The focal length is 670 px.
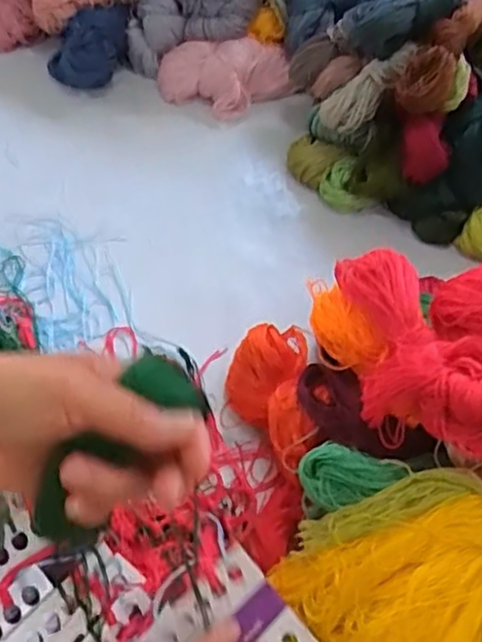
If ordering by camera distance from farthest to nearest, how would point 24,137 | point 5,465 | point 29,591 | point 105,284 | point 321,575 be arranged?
point 24,137
point 105,284
point 321,575
point 29,591
point 5,465

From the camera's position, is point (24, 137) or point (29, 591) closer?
point (29, 591)

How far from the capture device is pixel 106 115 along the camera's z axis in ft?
2.683

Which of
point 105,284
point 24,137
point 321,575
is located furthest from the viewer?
point 24,137

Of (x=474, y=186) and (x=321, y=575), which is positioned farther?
(x=474, y=186)

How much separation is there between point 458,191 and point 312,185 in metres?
0.157

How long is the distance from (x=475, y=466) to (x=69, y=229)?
457 mm

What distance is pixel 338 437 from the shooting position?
1.598ft

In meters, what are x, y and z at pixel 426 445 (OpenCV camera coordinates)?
(0.128, 0.085, 0.472)

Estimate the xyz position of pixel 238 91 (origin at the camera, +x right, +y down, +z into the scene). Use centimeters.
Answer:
(-0.3, -27.9, 80.2)

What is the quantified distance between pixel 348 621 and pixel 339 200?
43.4 cm

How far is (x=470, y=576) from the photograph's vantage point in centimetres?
41.4

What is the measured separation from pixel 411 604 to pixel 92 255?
1.421 ft

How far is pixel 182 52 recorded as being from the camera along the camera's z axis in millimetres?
818

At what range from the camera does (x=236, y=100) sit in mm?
806

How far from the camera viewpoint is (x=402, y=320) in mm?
471

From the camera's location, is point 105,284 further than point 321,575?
Yes

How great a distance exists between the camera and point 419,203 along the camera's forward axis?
70.1 cm

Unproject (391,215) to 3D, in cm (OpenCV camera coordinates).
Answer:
(16.6, -11.7, 74.0)

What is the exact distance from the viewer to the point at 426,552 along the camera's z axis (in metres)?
0.426

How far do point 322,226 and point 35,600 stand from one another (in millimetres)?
461

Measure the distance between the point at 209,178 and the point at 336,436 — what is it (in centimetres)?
36.3

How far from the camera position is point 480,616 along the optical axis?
0.408 m
